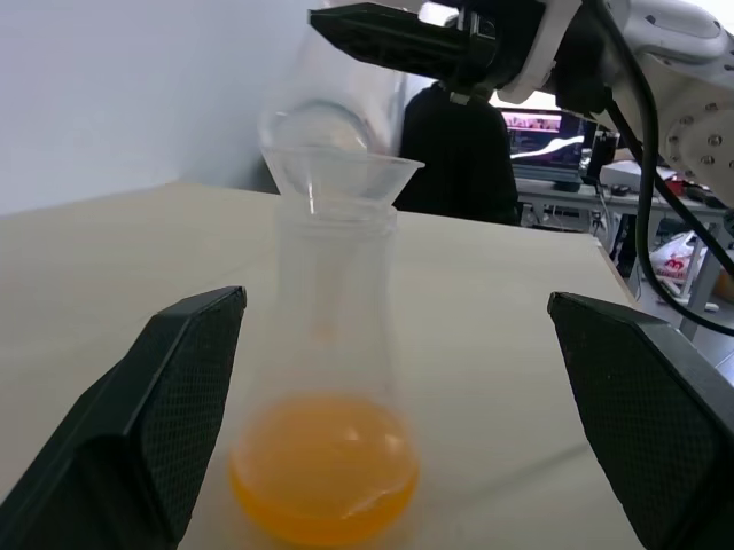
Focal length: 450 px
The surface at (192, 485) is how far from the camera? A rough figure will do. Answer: 7 cm
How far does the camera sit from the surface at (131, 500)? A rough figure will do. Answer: 6 cm
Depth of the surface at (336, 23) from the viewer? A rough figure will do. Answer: 20 cm
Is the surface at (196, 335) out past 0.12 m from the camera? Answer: No
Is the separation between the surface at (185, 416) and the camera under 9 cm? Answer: Yes
